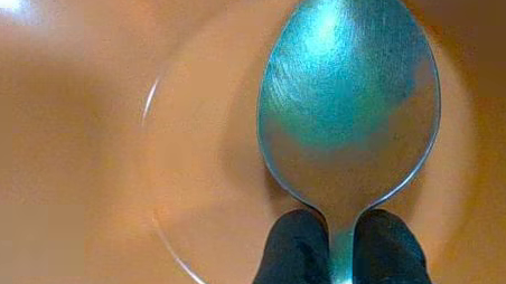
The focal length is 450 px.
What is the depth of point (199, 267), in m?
0.13
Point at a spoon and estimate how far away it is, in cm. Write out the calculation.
Location: (349, 109)
Edge pixels: (257, 125), (408, 183)
Size in pixels = √((408 - 257)² + (183 - 125)²) = 162 px
Physical size ≈ 3.9 cm
Distance from the camera = focal length × physical size / size in pixels = 450 × 3.9 / 162 = 10.8 cm
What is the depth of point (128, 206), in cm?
13.4
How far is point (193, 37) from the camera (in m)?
0.13
